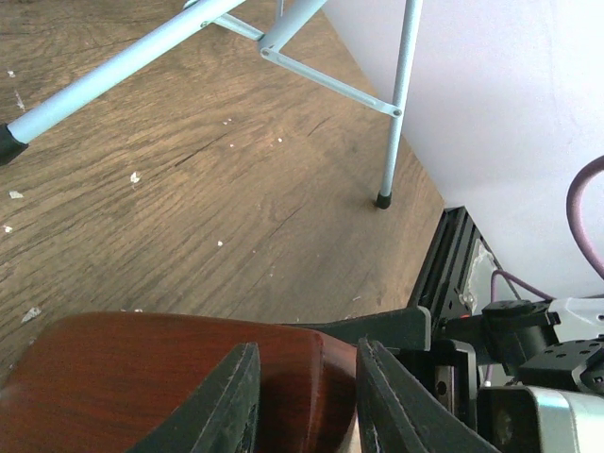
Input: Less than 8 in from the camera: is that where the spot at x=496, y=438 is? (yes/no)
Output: yes
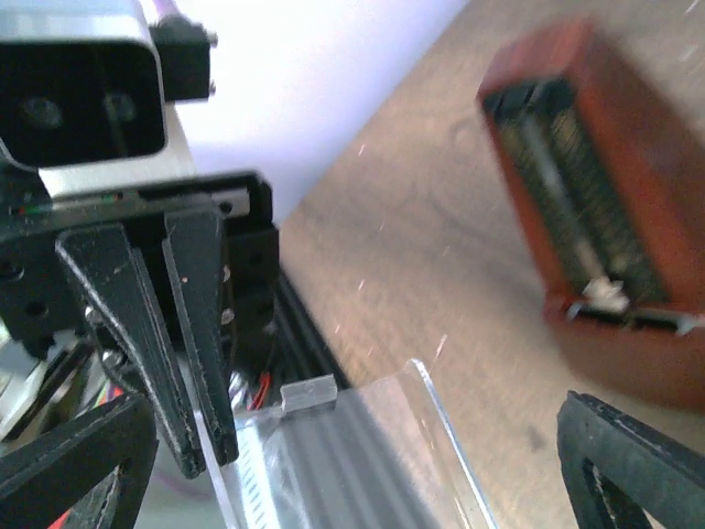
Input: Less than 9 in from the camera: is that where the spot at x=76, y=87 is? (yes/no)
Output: yes
